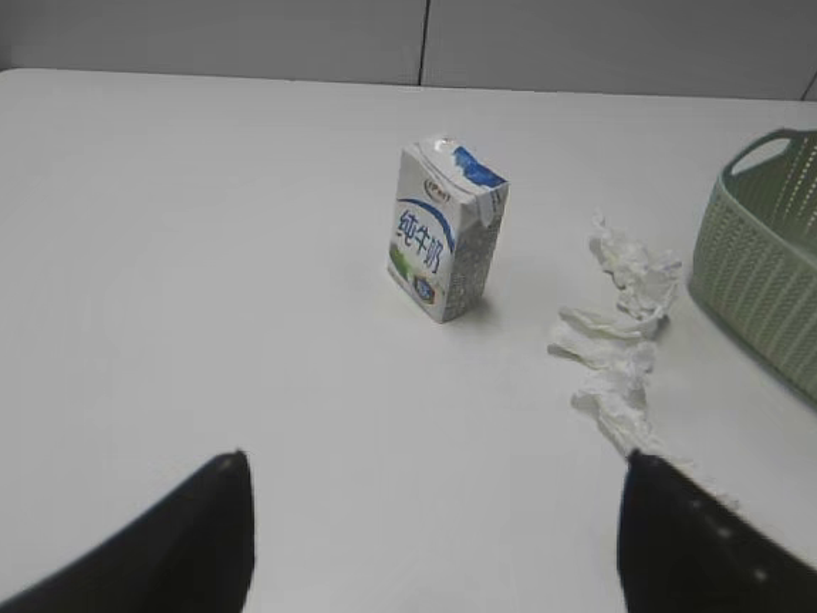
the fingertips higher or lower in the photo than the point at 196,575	higher
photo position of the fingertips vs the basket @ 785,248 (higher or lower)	lower
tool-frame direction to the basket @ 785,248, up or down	down
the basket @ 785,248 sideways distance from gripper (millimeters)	right 214
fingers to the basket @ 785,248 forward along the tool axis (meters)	0.309
